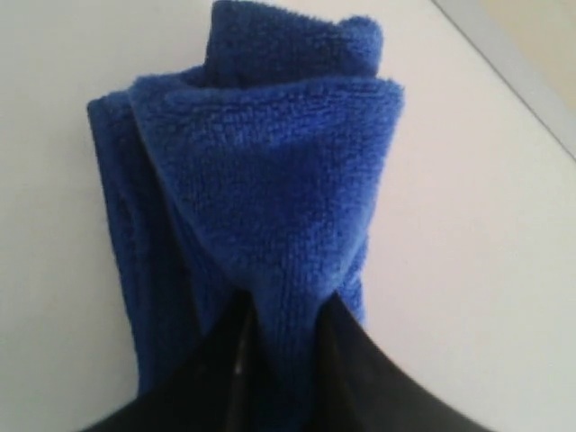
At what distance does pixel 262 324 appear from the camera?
94mm

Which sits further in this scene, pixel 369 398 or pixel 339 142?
pixel 339 142

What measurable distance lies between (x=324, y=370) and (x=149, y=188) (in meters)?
0.062

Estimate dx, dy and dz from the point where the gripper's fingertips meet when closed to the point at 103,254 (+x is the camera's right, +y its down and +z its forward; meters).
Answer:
(-0.057, -0.014, 0.020)

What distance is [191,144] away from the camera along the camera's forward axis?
0.096 meters

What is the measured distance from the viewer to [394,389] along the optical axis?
71mm

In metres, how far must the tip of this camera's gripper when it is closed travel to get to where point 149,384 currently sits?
0.041

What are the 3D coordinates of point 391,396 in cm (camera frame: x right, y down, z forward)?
(1.6, 3.1, 6.9)

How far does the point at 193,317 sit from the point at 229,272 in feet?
0.089

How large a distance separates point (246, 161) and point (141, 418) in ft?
0.173

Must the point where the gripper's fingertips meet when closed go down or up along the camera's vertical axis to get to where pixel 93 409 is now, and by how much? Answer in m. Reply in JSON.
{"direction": "down", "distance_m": 0.033}

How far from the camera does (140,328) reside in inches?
4.73

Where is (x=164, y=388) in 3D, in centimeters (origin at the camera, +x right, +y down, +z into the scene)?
(-1.9, 3.0, 7.0)

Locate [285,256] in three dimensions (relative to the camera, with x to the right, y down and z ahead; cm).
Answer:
(0.0, 1.2, 9.3)

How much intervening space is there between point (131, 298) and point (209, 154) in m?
0.051

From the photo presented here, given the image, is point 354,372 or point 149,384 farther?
point 149,384

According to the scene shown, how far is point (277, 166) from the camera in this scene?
96 millimetres

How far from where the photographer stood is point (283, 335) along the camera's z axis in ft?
0.303

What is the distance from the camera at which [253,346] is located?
0.302 feet

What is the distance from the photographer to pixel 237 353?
82 mm

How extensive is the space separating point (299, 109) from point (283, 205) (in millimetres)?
21

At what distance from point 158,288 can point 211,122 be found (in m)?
0.050

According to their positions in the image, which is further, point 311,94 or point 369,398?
point 311,94

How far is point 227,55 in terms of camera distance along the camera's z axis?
0.333 ft
